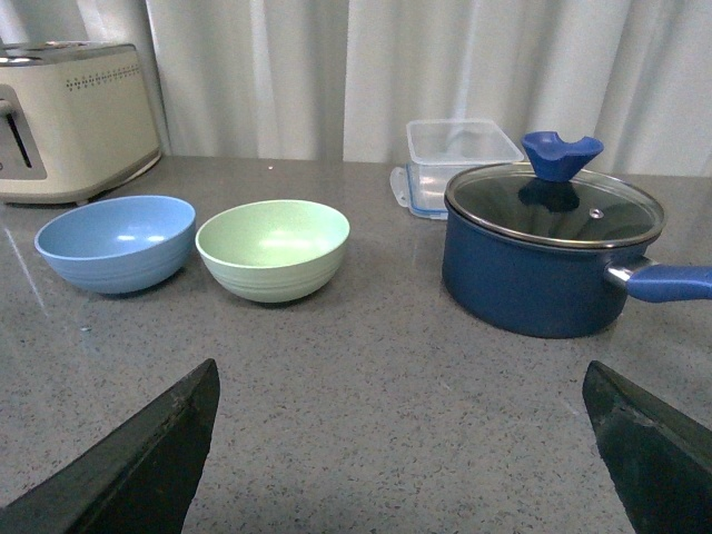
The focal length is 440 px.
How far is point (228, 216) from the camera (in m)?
0.42
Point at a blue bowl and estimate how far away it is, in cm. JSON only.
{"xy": [117, 245], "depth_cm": 45.2}
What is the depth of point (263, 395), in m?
0.30
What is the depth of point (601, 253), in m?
0.30
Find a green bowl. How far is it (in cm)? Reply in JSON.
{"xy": [270, 250], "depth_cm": 44.2}
